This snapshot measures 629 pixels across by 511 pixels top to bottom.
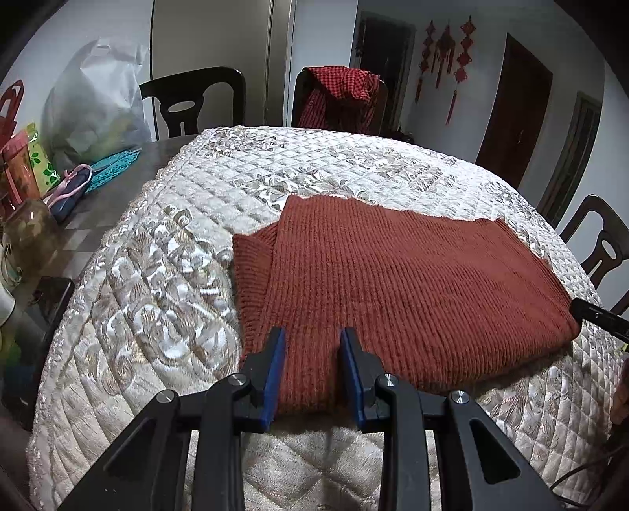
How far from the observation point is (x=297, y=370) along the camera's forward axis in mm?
117

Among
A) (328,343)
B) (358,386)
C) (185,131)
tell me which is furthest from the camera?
(185,131)

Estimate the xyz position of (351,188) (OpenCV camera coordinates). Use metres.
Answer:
(0.054, -0.108, 0.302)

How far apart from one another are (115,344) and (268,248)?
0.458 feet

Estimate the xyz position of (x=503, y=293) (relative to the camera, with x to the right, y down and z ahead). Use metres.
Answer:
(0.168, 0.020, 0.161)

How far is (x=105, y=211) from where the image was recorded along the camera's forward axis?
240 mm

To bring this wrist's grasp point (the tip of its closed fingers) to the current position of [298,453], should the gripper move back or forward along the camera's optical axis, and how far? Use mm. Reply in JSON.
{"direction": "back", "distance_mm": 28}

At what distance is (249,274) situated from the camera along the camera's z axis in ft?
0.528

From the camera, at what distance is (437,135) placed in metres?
2.213

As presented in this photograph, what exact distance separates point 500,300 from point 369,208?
0.156 meters

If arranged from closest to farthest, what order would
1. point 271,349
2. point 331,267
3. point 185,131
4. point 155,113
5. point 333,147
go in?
point 271,349
point 331,267
point 333,147
point 185,131
point 155,113

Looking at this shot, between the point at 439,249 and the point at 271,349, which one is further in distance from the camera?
the point at 439,249

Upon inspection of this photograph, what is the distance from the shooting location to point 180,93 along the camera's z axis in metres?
0.496

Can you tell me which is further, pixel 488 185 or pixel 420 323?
pixel 488 185

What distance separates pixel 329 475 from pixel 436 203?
1.120ft

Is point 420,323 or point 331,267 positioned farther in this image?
point 331,267

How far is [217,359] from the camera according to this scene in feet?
0.443

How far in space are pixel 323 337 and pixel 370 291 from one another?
48 millimetres

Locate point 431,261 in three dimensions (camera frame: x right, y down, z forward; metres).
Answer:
(0.100, -0.007, 0.184)

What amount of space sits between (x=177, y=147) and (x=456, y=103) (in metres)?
2.709

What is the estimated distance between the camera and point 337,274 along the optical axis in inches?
6.51

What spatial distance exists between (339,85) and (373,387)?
1032 millimetres

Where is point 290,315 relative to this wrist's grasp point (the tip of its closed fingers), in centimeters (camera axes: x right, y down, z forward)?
(-1.2, -0.8, 1.1)

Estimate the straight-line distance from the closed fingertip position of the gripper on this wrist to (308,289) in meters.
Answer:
0.033

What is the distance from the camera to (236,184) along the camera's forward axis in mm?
286

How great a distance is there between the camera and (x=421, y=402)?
70 millimetres

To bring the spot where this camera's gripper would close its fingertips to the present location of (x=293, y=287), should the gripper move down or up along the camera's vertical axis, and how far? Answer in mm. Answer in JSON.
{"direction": "up", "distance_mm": 24}
